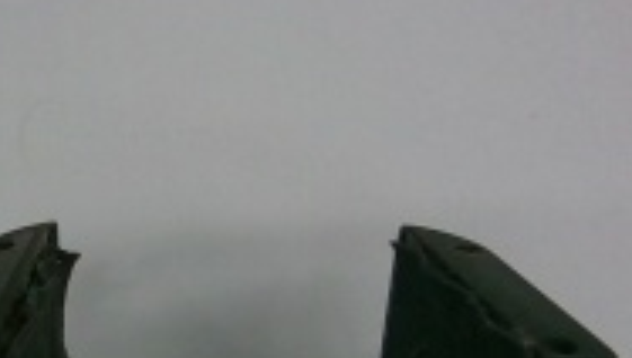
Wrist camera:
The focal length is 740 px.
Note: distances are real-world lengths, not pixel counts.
Length of the straight line joining the spot at pixel (424, 28) and the spot at pixel (299, 99)?
Answer:
4.0 cm
Length of the straight line joining the spot at pixel (103, 11) and the spot at pixel (427, 5)?
Answer:
7.8 cm
Length of the straight line joining the spot at pixel (123, 214) and the spot at pixel (59, 99)?
Answer:
3.2 cm
Tell me the distance from the camera to the spot at pixel (299, 99).
Answer:
16.5 cm
Which is farther away in this picture, the spot at pixel (123, 214) or the spot at pixel (103, 11)?
Answer:
the spot at pixel (103, 11)
By how much does the camera's distance to the spot at pixel (427, 5) exceed its distance to the spot at pixel (59, 99)?
Answer:
4.1 cm
How much farther than the spot at pixel (45, 130) is the spot at pixel (424, 28) from the camera?
Answer:
4.1 cm
